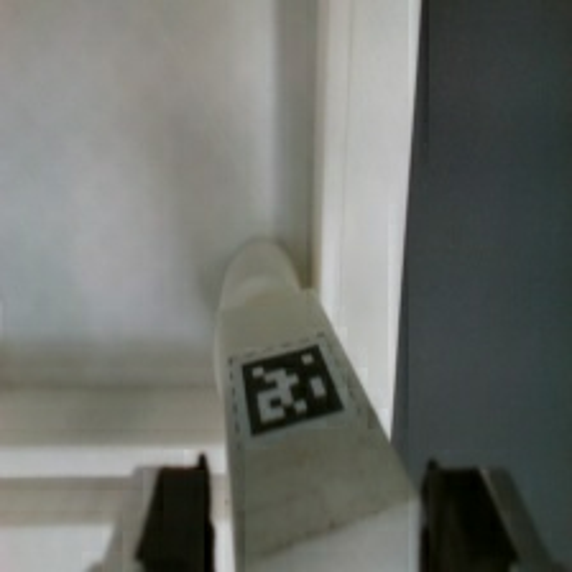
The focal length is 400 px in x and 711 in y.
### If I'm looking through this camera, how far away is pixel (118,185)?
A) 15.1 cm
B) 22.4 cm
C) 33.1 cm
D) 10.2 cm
A)

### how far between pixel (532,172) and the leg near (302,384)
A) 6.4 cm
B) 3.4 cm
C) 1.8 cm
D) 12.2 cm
D)

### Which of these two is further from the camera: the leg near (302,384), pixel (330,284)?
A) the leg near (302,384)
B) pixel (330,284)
B)

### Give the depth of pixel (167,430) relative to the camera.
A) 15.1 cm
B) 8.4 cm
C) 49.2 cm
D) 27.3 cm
A)

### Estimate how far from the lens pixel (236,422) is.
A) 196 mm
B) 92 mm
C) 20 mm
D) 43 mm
B)

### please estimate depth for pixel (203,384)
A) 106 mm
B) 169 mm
B)

